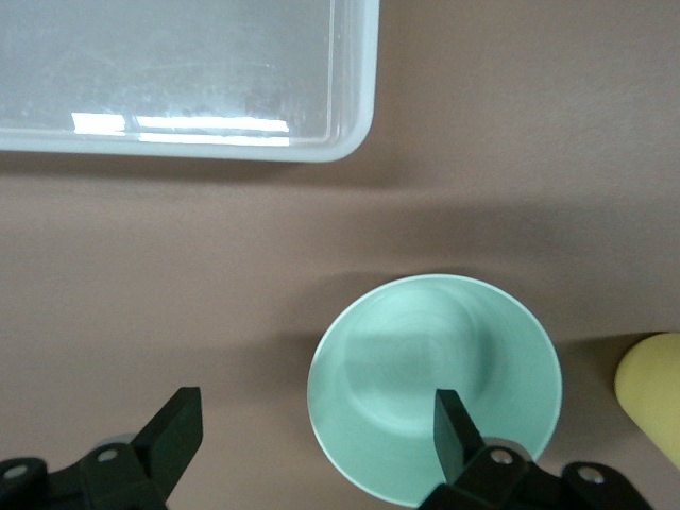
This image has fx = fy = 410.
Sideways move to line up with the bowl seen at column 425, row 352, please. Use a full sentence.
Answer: The arm's lateral step to align the jaws with the bowl seen at column 425, row 352 is 5.7cm to the right.
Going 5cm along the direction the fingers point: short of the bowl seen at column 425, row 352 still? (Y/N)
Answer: Y
